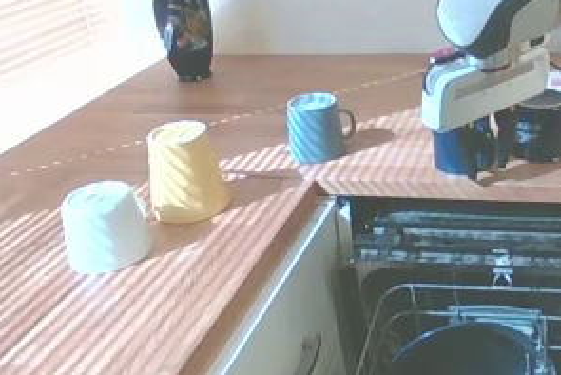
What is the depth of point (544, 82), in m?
1.039
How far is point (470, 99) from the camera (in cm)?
96.8
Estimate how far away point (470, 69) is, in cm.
95.0
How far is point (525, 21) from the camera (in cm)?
80.6
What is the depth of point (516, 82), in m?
1.007
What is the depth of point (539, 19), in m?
0.819
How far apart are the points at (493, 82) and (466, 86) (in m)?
0.046
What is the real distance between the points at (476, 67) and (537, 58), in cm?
10.7
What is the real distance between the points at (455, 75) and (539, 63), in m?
0.147
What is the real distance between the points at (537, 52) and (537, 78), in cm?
4.6
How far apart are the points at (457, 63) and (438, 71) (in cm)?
3.1
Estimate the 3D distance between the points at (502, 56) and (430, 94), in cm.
10.2
